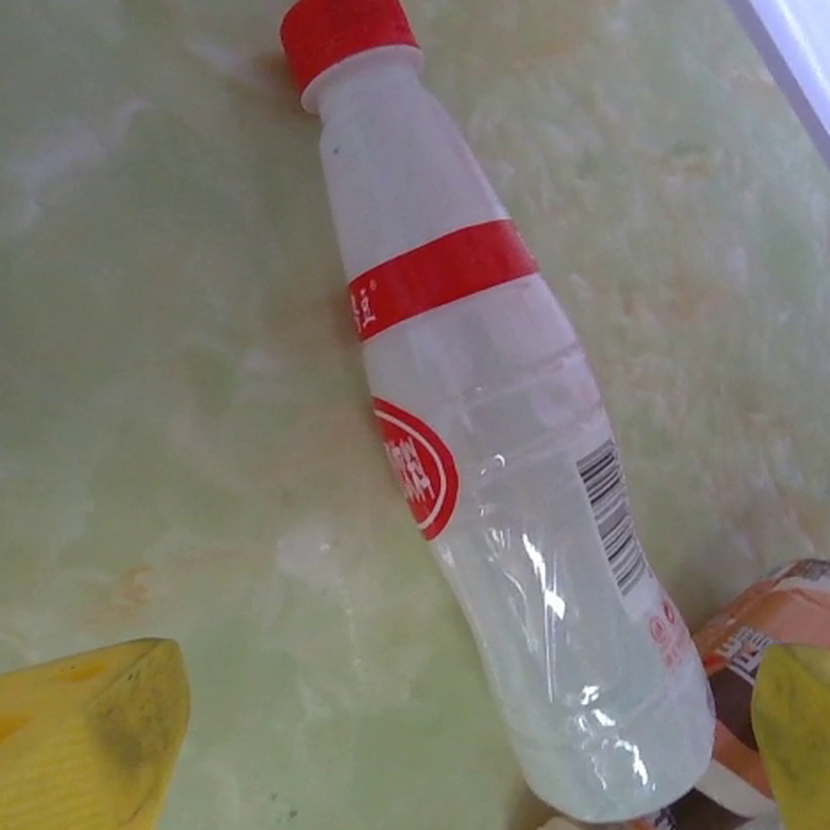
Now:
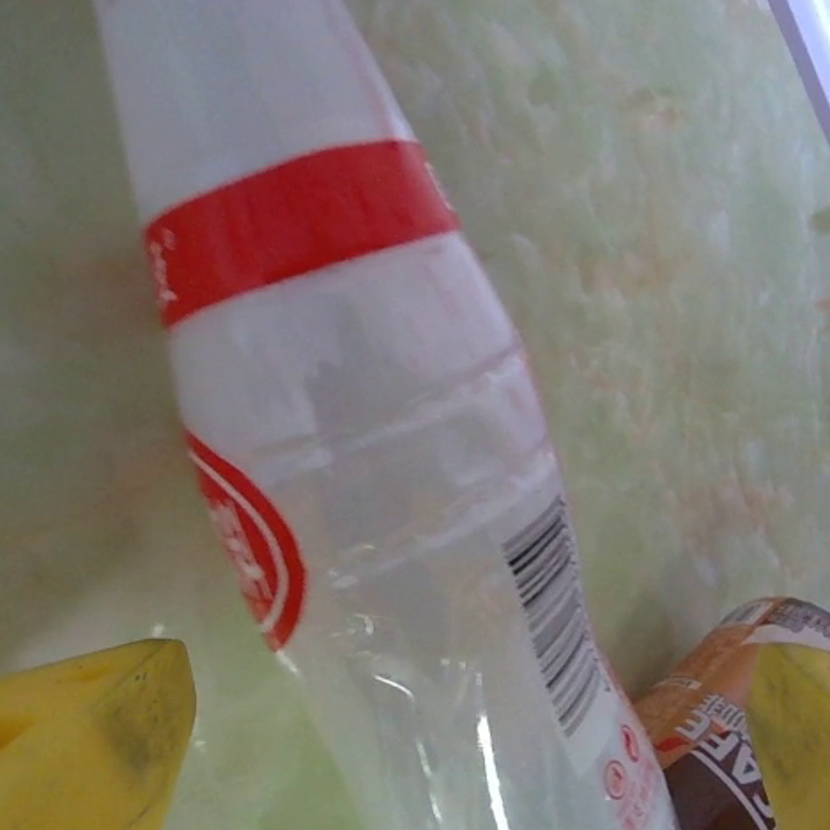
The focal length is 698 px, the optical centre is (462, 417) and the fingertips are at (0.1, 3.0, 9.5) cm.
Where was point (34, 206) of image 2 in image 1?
[280, 271]
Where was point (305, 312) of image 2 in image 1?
[451, 324]
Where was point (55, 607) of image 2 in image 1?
[295, 516]
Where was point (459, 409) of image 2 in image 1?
[545, 380]
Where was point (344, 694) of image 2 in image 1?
[480, 563]
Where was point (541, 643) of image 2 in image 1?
[603, 529]
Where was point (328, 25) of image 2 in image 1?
[456, 159]
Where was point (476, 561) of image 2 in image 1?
[561, 472]
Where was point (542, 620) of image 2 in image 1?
[603, 514]
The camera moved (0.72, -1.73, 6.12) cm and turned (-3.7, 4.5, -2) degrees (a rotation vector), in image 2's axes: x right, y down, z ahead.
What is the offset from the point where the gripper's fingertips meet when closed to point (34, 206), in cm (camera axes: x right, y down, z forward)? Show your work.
In image 1: (280, 271)
Lens distortion: small
With the camera's turn undone = (280, 271) rotated by (3.7, -4.5, 2) degrees = (223, 212)
Parallax in x = 223 - 34 = 189 px
Pixels from centre = 223 - 462 = -239 px
Depth = (focal length * move right - pixels from centre * move ahead) / parallax = (698 * 0.72 - (-239) * 6.12) / 189 = (502.56 - (-1462.68)) / 189 = 1965.24 / 189 = 10.4 cm
Right of the camera = (x - centre x) * depth / focal length = (34 - 462) * 10.4 / 698 = -6.4 cm
Down from the camera = (y - centre y) * depth / focal length = (206 - 417) * 10.4 / 698 = -3.1 cm
From the fingertips = (right, down, depth) - fingertips = (-6.4, -3.1, 10.4) - (0.1, 3.0, 9.5) = (-6.5, -6.1, 0.9) cm
Is that point where the fingertips would close? no
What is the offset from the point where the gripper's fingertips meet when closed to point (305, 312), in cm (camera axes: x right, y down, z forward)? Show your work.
In image 1: (451, 324)
Lens distortion: small
With the camera's turn undone = (451, 324) rotated by (3.7, -4.5, 2) degrees = (400, 276)
Parallax in x = 400 - 305 = 95 px
Pixels from centre = 400 - 462 = -62 px
Depth = (focal length * move right - pixels from centre * move ahead) / parallax = (698 * 0.72 - (-62) * 6.12) / 95 = (502.56 - (-379.44)) / 95 = 882 / 95 = 9.3 cm
Right of the camera = (x - centre x) * depth / focal length = (305 - 462) * 9.3 / 698 = -2.1 cm
Down from the camera = (y - centre y) * depth / focal length = (312 - 417) * 9.3 / 698 = -1.4 cm
From the fingertips = (right, down, depth) - fingertips = (-2.1, -1.4, 9.3) - (0.1, 3.0, 9.5) = (-2.2, -4.4, -0.2) cm
Is that point where the fingertips would close? no
